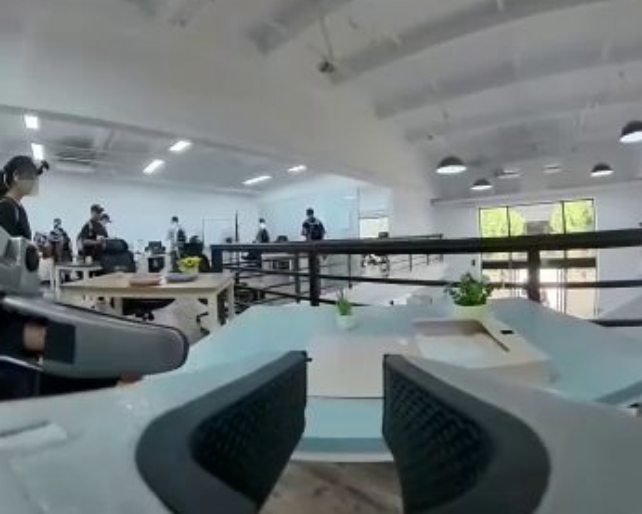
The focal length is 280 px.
- I'm trying to tell which is farther from the camera, the spot at pixel column 97, row 82 or the box seen at column 481, row 349.
- The spot at pixel column 97, row 82.
- Can you tell if the spot at pixel column 338, row 223 is closer to the camera than the spot at pixel column 444, row 56?
- No.
- Is the spot at pixel column 435, row 128 less than 2.6 m out from the lens?
- No.
- whats closer to the camera the spot at pixel column 136, row 62 or the spot at pixel column 418, row 147
- The spot at pixel column 136, row 62.
